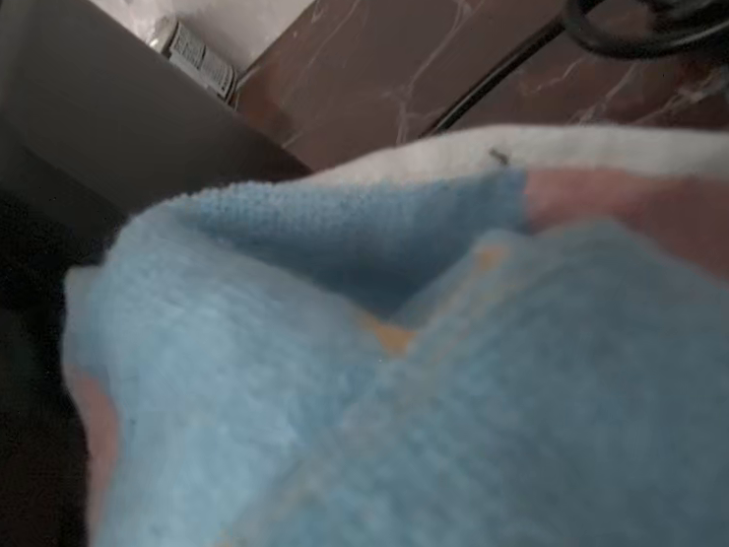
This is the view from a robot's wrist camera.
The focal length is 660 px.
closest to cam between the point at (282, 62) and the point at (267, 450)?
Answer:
point at (267, 450)
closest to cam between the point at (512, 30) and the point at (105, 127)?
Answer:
point at (105, 127)
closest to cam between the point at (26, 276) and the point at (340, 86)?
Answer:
point at (26, 276)
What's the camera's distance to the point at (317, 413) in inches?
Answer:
2.1
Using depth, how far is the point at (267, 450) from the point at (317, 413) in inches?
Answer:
0.2
